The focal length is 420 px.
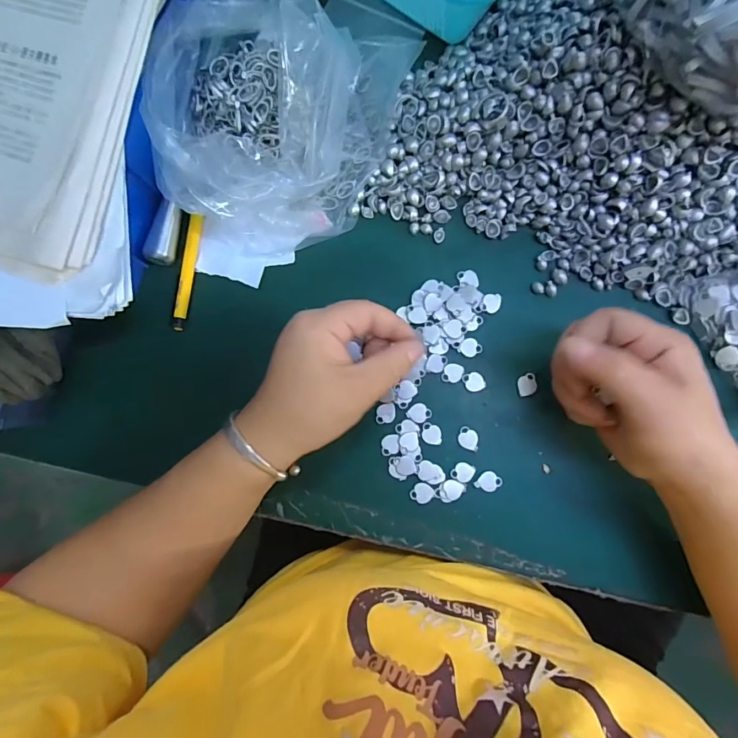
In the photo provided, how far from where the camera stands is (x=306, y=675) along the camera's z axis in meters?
0.162

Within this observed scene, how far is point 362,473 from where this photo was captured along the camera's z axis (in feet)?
0.998

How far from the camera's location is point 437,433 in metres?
0.304

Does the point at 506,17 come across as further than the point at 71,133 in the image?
Yes

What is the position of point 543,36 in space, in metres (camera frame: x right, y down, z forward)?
(0.117, -0.225, 0.284)

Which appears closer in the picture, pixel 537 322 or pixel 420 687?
pixel 420 687

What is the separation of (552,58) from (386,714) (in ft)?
1.234

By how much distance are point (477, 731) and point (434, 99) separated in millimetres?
361

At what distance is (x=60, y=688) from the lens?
15.9cm

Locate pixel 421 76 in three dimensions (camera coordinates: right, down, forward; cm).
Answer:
(3.9, -22.0, 31.4)

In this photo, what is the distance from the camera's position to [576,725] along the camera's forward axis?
173 millimetres

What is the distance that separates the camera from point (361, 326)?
0.801ft

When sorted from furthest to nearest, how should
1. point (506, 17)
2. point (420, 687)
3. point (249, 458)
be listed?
point (506, 17) → point (249, 458) → point (420, 687)

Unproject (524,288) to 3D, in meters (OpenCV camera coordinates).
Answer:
(0.114, -0.059, 0.311)

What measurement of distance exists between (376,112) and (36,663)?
0.371m

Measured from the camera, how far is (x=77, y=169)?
0.688 feet

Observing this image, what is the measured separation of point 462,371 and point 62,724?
10.48 inches

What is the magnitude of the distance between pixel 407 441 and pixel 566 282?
0.162 m

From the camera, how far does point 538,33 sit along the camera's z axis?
28.9cm

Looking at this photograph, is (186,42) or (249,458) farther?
(186,42)

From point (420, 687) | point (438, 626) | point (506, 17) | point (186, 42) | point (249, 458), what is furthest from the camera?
point (506, 17)

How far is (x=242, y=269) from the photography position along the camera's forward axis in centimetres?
31.4

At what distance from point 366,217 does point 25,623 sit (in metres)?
0.302
